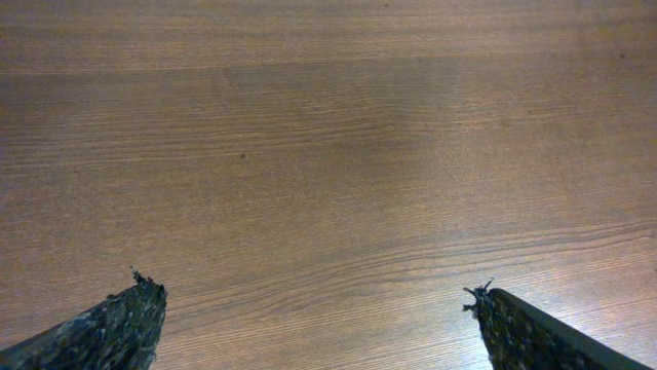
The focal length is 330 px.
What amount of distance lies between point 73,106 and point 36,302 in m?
0.194

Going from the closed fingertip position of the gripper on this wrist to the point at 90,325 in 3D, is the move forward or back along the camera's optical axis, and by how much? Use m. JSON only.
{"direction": "back", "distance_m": 0.028}

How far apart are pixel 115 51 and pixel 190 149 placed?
0.139 metres

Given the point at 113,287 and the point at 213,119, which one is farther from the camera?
the point at 213,119

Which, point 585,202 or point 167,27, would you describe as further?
point 585,202

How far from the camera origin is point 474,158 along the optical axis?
41.6 centimetres

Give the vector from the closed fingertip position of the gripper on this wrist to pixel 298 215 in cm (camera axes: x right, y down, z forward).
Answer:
(-3.3, -0.2, 26.7)

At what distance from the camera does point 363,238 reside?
0.369 m

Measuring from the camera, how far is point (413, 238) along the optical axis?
380 millimetres

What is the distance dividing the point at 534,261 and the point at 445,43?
0.987 feet

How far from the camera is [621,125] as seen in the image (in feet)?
1.547

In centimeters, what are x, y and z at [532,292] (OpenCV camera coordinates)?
(24.1, 12.7, 39.2)

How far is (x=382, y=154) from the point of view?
395 mm

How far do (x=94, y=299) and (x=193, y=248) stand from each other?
9.8 cm

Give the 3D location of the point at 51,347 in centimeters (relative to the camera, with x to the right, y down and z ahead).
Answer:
(-5.0, 2.9, 5.9)

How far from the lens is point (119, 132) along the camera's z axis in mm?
347

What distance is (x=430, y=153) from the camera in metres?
0.407

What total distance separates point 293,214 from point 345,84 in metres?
0.170

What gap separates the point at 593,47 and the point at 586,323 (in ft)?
1.294

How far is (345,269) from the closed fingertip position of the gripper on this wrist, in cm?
27.0

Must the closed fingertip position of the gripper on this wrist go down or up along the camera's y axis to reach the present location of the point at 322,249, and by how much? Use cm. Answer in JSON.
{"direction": "down", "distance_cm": 3.4}

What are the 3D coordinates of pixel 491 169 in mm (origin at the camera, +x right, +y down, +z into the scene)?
(203, -21, 418)

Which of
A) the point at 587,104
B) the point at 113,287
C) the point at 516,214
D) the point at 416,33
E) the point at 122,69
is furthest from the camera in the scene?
the point at 587,104

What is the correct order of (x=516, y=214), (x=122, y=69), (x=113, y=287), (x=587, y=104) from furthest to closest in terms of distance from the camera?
(x=587, y=104) > (x=516, y=214) > (x=122, y=69) > (x=113, y=287)

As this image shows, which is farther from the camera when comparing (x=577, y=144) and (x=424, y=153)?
(x=577, y=144)

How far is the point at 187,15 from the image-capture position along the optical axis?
1.271 ft

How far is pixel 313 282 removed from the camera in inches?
13.78
